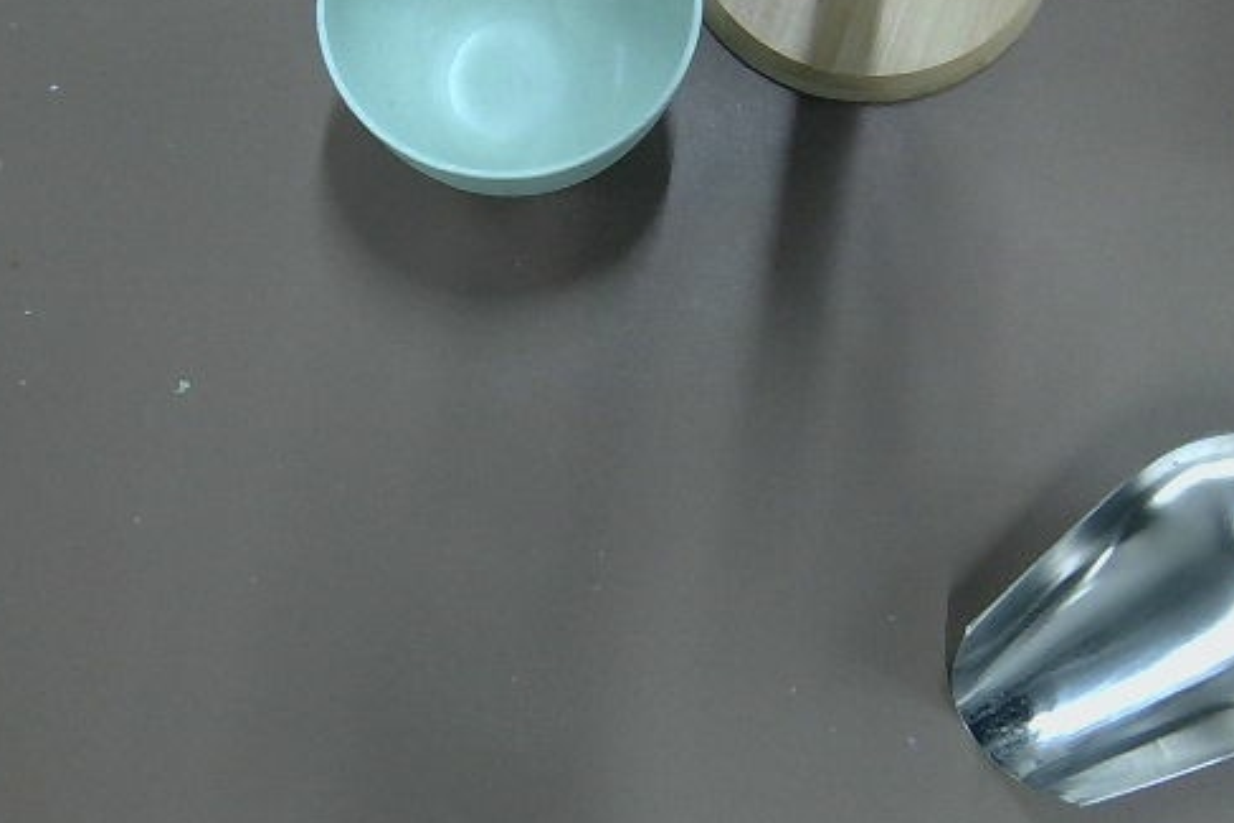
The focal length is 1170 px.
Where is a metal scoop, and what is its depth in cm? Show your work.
Pixel: (1199, 621)
Opposite edges: (1124, 484), (1233, 756)
Span in pixels = √((1233 − 1124)² + (756 − 484)²) = 293 px
Physical span ≈ 9.4 cm
Distance = focal length × physical span ÷ span in pixels = 1170 × 9.4 ÷ 293 = 37.5 cm
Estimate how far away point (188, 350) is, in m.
0.447
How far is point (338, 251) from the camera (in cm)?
45.3
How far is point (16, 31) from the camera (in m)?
0.476
